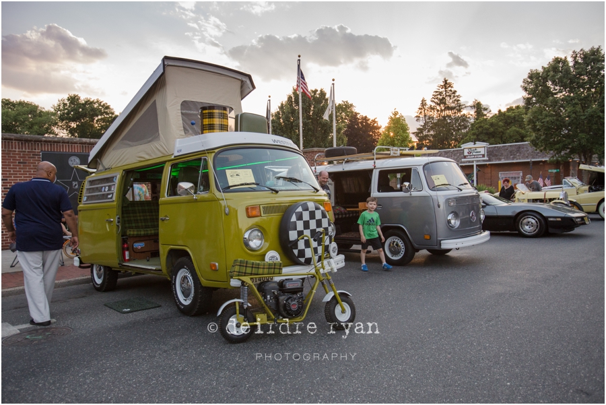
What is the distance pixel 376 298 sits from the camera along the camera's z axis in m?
6.47

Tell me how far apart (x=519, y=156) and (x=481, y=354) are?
37.7 metres

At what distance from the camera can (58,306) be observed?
6648 mm

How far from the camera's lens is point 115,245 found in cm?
698

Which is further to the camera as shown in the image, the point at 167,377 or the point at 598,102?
the point at 598,102

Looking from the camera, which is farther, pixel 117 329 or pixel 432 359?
pixel 117 329

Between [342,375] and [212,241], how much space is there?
225cm

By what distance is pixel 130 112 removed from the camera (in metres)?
7.20

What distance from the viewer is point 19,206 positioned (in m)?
5.46

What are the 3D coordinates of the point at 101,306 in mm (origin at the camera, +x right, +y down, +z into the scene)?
(-3118, 1603, 6582)

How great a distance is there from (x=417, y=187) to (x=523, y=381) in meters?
5.76

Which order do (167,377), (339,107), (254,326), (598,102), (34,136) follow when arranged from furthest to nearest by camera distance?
(339,107), (598,102), (34,136), (254,326), (167,377)

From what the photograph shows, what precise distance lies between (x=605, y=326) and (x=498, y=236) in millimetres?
9525

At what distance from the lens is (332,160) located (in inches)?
433

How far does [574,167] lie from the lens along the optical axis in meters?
34.4

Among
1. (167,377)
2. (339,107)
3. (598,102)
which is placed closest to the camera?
(167,377)

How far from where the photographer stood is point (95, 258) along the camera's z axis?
759 centimetres

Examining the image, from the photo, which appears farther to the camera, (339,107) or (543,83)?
(339,107)

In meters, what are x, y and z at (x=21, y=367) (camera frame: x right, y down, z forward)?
(-2.74, 1.61, 4.15)

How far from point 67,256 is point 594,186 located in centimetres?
2099

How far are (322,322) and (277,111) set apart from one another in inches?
1537

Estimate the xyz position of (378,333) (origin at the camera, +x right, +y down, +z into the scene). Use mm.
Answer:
(864, 1490, 4855)

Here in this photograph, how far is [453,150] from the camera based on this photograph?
1676 inches
